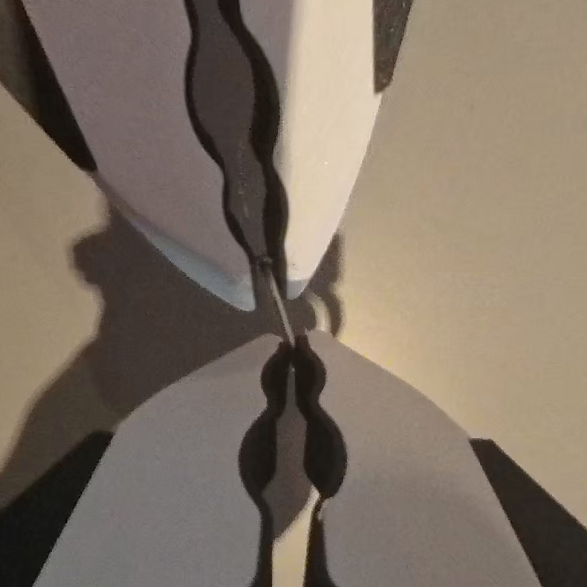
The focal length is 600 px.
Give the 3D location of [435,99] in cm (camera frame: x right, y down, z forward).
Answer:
(5.1, -6.7, 23.1)

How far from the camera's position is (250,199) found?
0.749 feet

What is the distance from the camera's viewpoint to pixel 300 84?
0.128 metres

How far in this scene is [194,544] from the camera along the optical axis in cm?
7.2

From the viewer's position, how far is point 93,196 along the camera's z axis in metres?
0.224

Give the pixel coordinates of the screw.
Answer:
[281, 309]

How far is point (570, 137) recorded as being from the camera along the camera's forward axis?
9.28 inches

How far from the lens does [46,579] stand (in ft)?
0.219

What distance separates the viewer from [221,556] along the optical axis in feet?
0.231

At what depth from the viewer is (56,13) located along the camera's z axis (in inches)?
4.36
